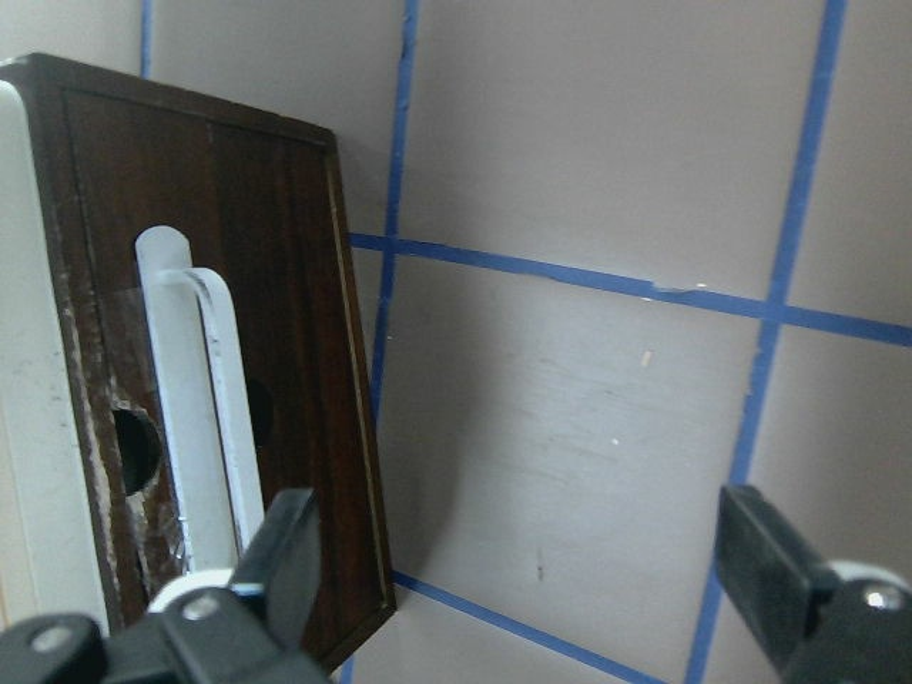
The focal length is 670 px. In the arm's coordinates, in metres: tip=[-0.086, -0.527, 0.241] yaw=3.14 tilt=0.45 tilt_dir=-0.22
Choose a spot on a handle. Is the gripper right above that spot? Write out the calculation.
Handle: pixel (197, 369)
Where the gripper would land: (682, 363)
Error right in the image ~ -0.193 m
Error up in the image ~ 0.010 m
Image right, in the arm's axes = (cos(yaw), sin(yaw)) = (cos(3.14), sin(3.14)) = (-1.000, 0.002)
Image up, in the arm's axes = (-sin(yaw), cos(yaw)) = (-0.002, -1.000)
Move = error right * image right + error up * image up = -0.193 * (-1.000, 0.002) + 0.010 * (-0.002, -1.000) = (0.193, -0.010) m
Target = tip + move = (-0.086, -0.527) + (0.193, -0.010) = (0.107, -0.537) m
Length of the move = sqrt(0.193**2 + (-0.010)**2) = 0.193 m
Lined up (within 0.02 m)? 0.193 >= 0.02, so no
